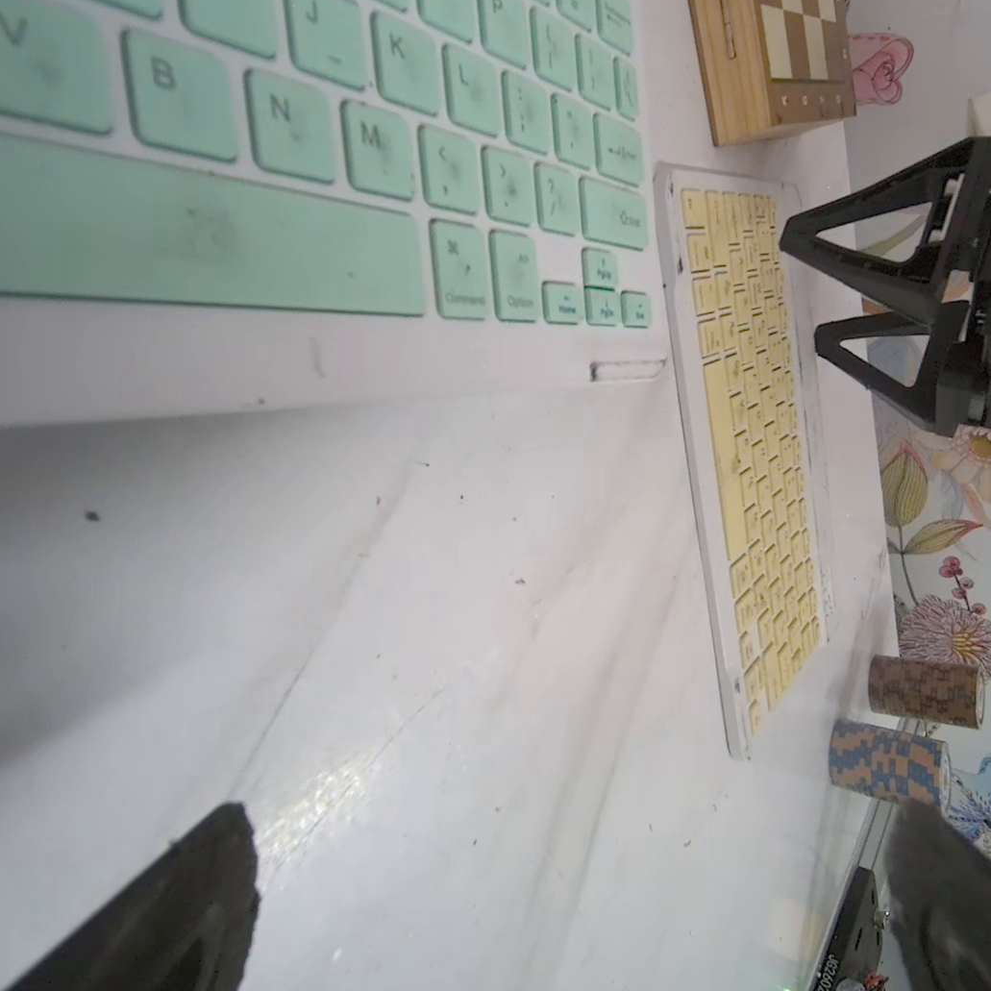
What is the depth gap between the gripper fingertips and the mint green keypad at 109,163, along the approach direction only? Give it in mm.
Approximately 33 millimeters.
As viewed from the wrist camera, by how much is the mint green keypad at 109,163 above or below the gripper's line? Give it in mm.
Shift 84 millimeters up to line up.
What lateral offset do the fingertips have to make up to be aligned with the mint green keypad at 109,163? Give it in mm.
Approximately 63 millimeters left.
